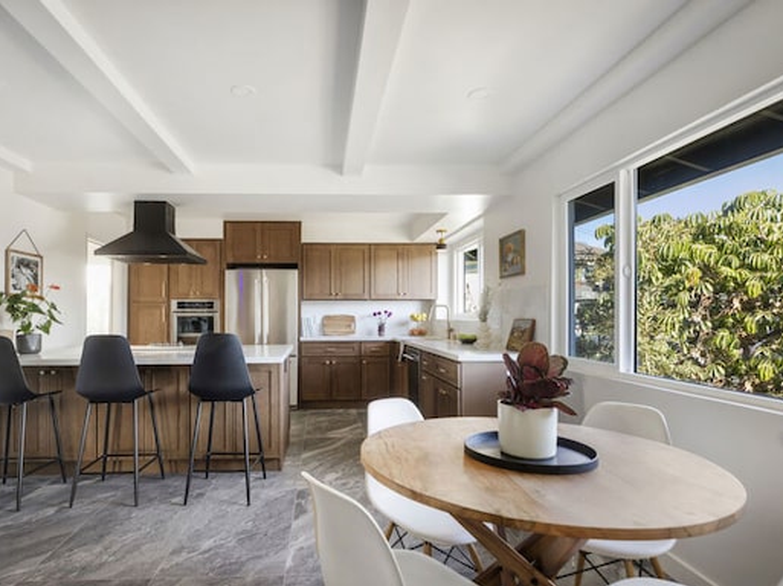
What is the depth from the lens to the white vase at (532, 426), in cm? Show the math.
Edge pixels: (497, 430), (558, 430)
Physical size parallel to the image plane ≈ 17.9 cm
Size in the image = 558 - 497 = 61 px
Focal length ≈ 430 px
Depth = focal length × physical size / size in the image = 430 × 17.9 / 61 = 126.2 cm
